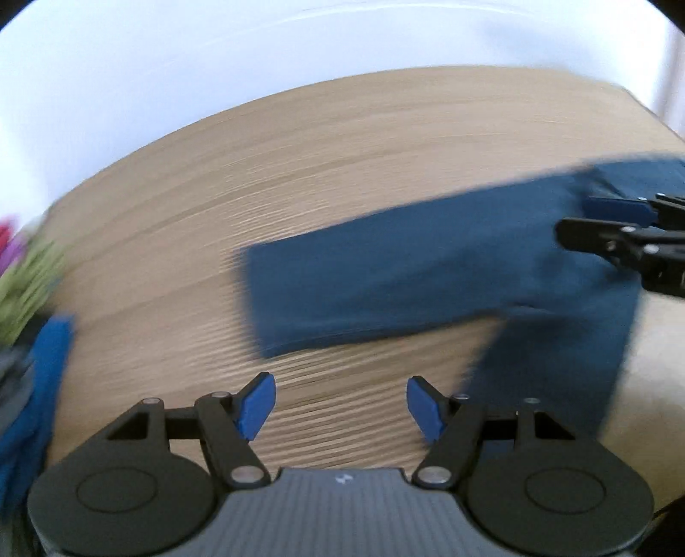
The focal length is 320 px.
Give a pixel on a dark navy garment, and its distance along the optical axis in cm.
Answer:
[428, 266], 29.0 cm

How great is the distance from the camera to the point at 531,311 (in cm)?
25.1

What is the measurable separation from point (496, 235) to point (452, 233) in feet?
0.157

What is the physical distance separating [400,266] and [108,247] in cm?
43.4

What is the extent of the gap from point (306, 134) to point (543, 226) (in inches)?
14.55

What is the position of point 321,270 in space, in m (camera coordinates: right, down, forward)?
(-0.024, -0.031, 0.304)

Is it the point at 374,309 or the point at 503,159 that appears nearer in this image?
the point at 374,309

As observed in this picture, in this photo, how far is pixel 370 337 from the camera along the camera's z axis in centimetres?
26.4

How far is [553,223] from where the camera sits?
0.298 m

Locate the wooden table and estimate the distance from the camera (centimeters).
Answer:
(299,180), 39.1 centimeters

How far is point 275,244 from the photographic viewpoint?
0.332m

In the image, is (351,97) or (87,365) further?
(351,97)

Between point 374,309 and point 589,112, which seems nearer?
point 374,309

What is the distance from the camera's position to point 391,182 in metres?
0.365

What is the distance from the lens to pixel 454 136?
0.410 metres

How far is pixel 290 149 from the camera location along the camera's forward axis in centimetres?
43.7

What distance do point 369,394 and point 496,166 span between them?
0.333 m

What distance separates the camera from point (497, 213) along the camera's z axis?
0.316m

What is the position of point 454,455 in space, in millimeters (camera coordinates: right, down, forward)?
(25, 36, 66)
